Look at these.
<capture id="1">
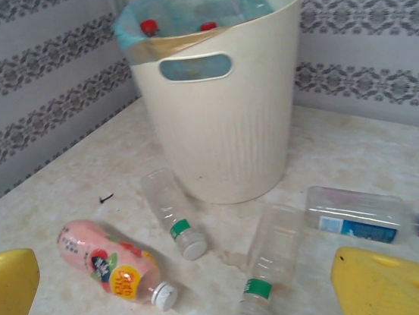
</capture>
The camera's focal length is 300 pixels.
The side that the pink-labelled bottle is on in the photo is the left.
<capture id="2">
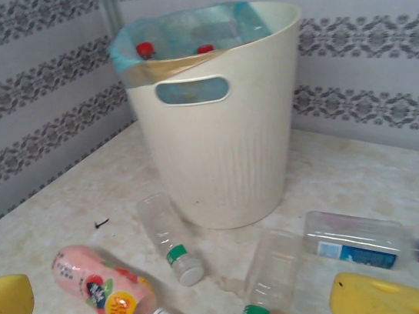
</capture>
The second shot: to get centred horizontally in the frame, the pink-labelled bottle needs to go right.
